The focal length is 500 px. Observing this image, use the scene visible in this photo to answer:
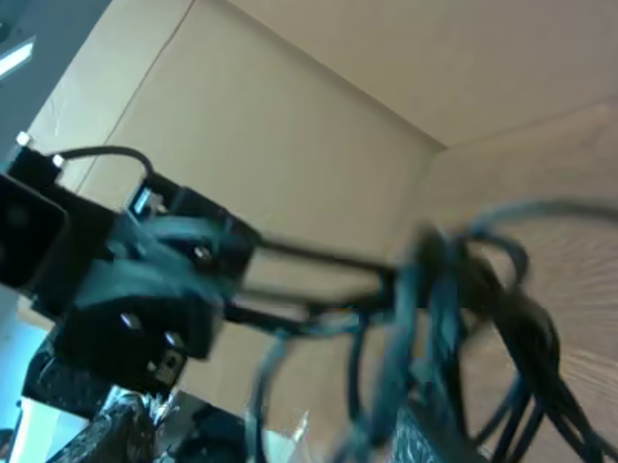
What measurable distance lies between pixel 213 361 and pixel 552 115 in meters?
0.82

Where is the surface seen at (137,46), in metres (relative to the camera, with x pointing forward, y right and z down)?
(1.065, -0.374, -0.401)

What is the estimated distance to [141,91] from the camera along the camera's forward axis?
3.482 feet

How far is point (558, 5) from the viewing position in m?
0.64

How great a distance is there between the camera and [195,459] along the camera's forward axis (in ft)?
11.01

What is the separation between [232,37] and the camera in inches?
43.62

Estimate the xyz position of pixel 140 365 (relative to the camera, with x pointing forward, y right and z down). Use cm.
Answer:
(23.3, -8.1, 6.4)

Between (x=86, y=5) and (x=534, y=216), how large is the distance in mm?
3801

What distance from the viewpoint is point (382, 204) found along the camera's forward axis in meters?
1.19

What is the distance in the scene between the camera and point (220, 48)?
110.2 centimetres

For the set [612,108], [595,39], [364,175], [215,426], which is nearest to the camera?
[595,39]

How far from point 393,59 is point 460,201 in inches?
11.87

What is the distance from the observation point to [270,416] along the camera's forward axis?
1.12m

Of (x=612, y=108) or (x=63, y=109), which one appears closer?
(x=612, y=108)

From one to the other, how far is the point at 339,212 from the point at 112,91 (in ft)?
1.86

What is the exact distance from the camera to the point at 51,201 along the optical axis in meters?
0.21

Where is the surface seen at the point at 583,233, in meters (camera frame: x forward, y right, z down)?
(0.664, 0.355, 0.003)

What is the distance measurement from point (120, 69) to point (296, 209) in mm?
489

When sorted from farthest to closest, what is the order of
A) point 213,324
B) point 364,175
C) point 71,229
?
point 364,175, point 71,229, point 213,324

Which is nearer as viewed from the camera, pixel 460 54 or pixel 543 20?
pixel 543 20

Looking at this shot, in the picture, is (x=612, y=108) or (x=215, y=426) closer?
(x=612, y=108)

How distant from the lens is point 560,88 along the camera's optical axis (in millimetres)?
787

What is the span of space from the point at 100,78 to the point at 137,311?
3.229 feet
